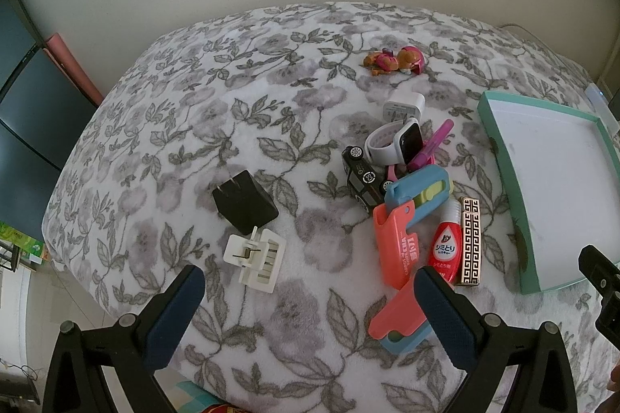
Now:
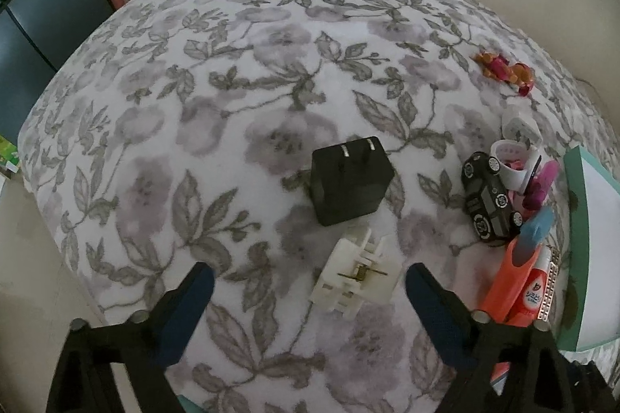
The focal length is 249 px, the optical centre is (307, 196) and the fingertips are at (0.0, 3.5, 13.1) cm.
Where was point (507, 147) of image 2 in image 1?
[386, 131]
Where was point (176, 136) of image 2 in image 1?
[155, 203]
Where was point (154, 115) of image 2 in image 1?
[140, 192]
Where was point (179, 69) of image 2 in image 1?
[149, 157]
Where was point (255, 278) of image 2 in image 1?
[210, 278]
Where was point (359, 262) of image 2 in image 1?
[245, 247]
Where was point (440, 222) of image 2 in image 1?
[330, 211]
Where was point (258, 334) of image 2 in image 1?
[217, 315]
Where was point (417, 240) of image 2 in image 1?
[311, 229]
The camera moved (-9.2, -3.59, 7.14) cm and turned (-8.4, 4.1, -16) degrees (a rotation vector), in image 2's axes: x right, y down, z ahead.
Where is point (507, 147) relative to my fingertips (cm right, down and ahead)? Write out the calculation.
Same point in image 1: (386, 131)
Lens distortion: too large to triangulate
Estimated depth ≈ 16.8 cm
Right of the camera ≈ 18.1 cm
Down from the camera ≈ -4.4 cm
From the fingertips = (right, down, depth) - fingertips = (18.1, -4.4, 16.8) - (0.0, 3.5, 13.1) = (18.1, -7.9, 3.7) cm
Between the fingers? no
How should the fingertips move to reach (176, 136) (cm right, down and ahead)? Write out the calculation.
Same point in image 1: (155, 203)
Lens distortion: too large to triangulate
Estimated depth ≈ 18.7 cm
Right of the camera ≈ -11.2 cm
Down from the camera ≈ -5.1 cm
From the fingertips = (right, down, depth) - fingertips = (-11.2, -5.1, 18.7) - (0.0, 3.5, 13.1) = (-11.2, -8.6, 5.6) cm
Between the fingers? no
